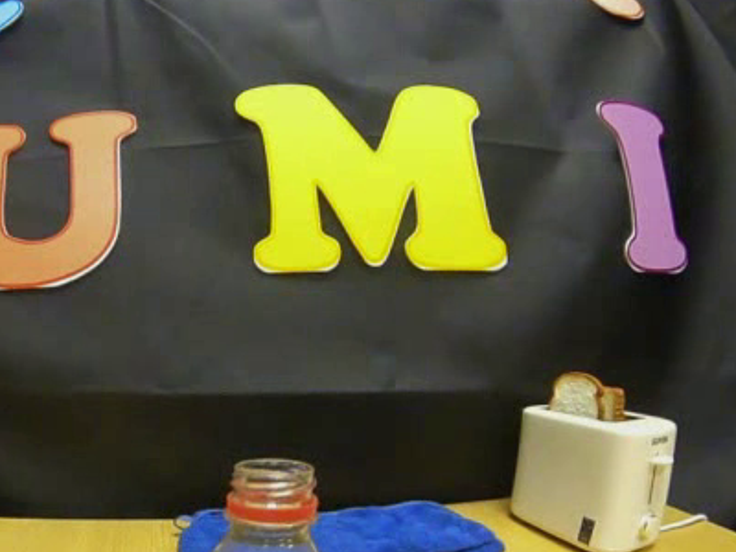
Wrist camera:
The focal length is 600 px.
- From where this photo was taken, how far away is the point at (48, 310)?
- 0.636 metres
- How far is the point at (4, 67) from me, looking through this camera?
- 0.721 metres
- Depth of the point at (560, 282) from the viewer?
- 0.824 metres
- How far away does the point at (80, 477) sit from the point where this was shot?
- 0.614 metres
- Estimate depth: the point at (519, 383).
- 0.785 metres
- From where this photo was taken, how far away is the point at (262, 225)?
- 0.725 metres
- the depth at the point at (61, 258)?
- 0.657 metres
